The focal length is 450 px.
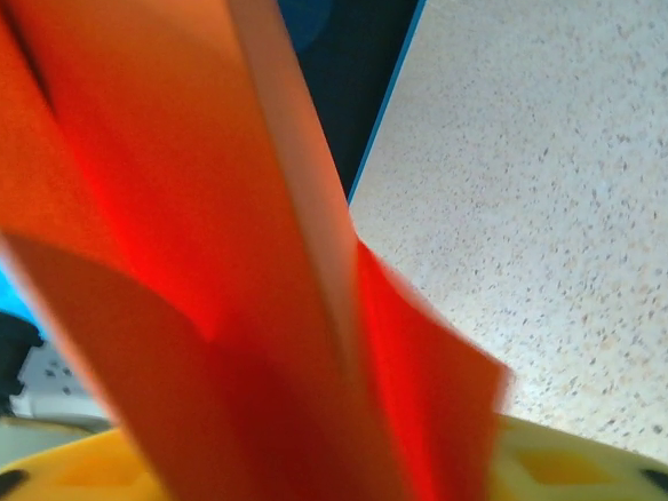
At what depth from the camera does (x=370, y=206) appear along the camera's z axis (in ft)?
2.109

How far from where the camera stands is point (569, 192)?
29.9 centimetres

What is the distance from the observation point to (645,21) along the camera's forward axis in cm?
27.7

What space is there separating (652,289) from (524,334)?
89mm

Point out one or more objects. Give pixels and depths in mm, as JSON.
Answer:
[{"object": "blurred paper", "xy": [241, 264], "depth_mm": 59}]

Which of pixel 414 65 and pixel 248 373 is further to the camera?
pixel 414 65

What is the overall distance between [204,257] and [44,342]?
0.477m

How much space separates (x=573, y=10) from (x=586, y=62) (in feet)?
0.185

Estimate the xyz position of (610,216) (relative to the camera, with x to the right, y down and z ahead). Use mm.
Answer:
(161, -20, 263)

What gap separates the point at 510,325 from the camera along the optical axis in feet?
1.040

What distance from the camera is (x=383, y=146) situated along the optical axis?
65.6 cm

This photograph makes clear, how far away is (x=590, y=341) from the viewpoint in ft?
0.832

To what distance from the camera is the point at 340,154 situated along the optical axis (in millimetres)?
768

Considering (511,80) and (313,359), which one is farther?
(511,80)

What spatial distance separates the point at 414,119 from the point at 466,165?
0.559 feet

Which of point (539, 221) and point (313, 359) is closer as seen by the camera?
point (313, 359)

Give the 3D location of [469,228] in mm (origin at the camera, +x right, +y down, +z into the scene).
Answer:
(119, -20, 396)

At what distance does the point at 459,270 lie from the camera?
39.4cm
